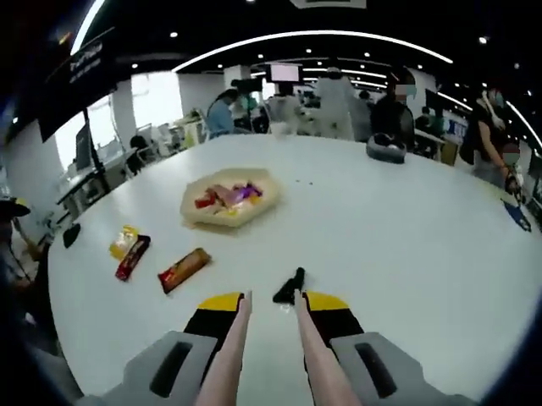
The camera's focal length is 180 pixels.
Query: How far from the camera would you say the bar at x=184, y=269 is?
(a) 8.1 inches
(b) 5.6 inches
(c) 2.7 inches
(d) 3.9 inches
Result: a
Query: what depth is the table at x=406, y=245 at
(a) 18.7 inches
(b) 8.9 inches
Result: b
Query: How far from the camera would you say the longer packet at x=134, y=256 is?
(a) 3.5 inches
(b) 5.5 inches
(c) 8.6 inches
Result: c
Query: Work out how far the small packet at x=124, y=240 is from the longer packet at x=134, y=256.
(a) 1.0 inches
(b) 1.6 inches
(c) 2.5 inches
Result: c
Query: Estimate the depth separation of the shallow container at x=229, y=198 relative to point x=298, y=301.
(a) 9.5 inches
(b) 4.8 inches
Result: a
